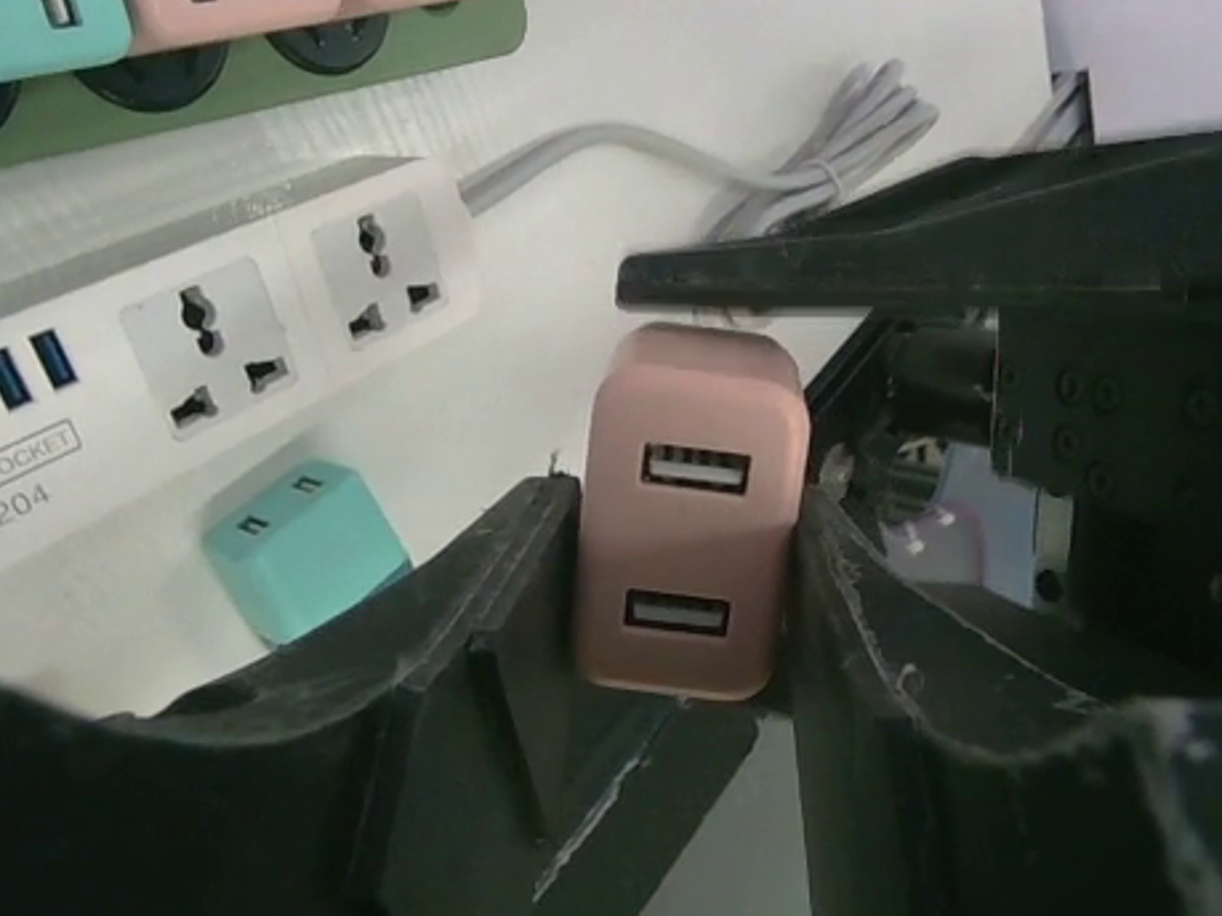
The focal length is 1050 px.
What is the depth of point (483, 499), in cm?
35.3
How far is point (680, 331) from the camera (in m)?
0.136
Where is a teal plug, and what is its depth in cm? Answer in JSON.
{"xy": [310, 549], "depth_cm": 27.5}
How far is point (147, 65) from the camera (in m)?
0.222
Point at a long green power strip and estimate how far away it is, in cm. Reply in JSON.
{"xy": [59, 115], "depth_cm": 21.3}
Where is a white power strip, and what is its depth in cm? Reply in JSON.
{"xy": [25, 408], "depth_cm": 21.3}
